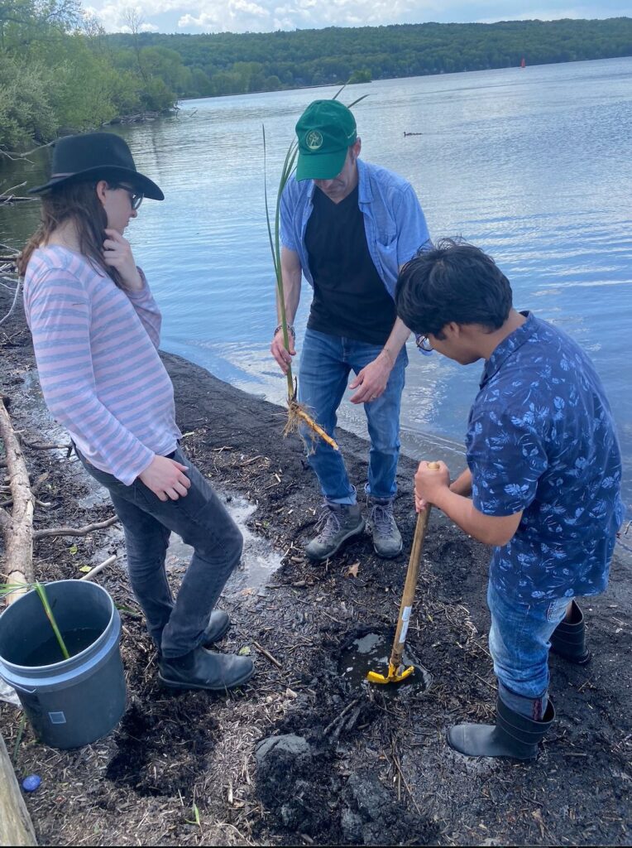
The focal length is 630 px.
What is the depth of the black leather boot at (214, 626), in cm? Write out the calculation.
Edge pixels: (223, 611), (208, 648)
Physical size ≈ 20.7 cm
Apparent size = √((223 − 208)² + (648 − 611)²) = 40 px
Distance from the camera = focal length × physical size / apparent size = 630 × 20.7 / 40 = 326.0 cm
